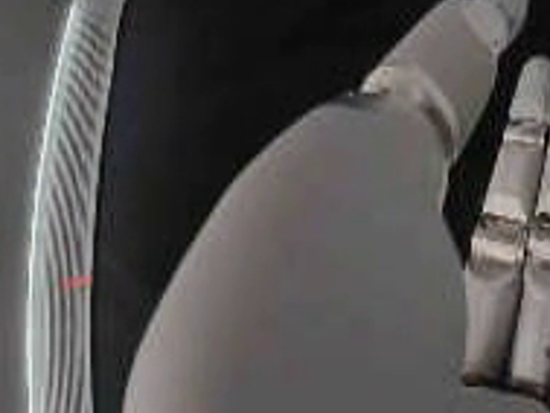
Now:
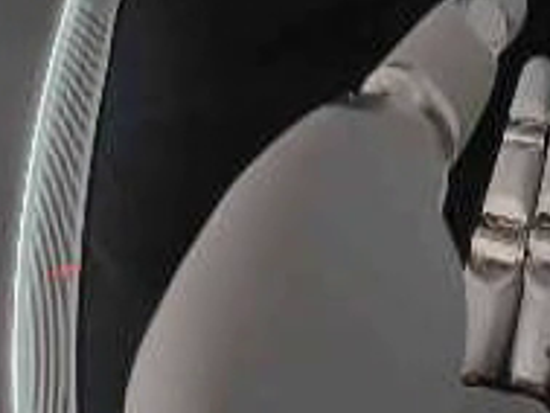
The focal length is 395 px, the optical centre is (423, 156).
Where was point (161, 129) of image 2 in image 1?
[166, 137]
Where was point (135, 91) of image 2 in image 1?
[139, 102]
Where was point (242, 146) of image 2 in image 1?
[247, 147]
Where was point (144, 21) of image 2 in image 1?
[145, 33]
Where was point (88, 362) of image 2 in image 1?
[101, 373]
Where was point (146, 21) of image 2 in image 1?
[148, 32]
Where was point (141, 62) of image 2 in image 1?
[143, 73]
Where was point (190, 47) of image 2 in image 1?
[192, 54]
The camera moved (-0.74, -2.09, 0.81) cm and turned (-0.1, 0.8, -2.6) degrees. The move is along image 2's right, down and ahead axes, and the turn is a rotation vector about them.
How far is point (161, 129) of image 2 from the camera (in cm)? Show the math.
In image 1: (166, 137)
Lens distortion: too large to triangulate
Depth ≈ 107.7 cm
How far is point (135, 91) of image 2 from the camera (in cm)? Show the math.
In image 1: (139, 102)
Lens distortion: too large to triangulate
Depth ≈ 118.9 cm
